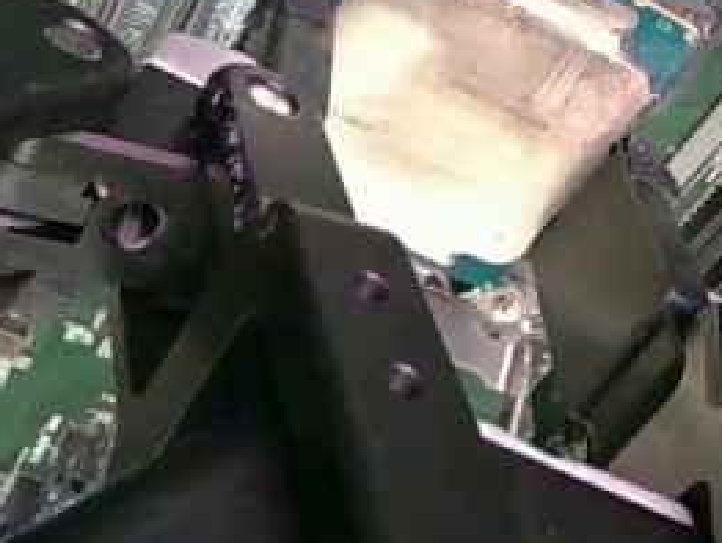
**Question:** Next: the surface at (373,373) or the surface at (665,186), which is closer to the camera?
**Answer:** surface at (373,373)

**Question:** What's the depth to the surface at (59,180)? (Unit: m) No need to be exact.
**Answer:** 0.10

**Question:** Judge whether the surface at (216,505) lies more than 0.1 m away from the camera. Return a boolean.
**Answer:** false

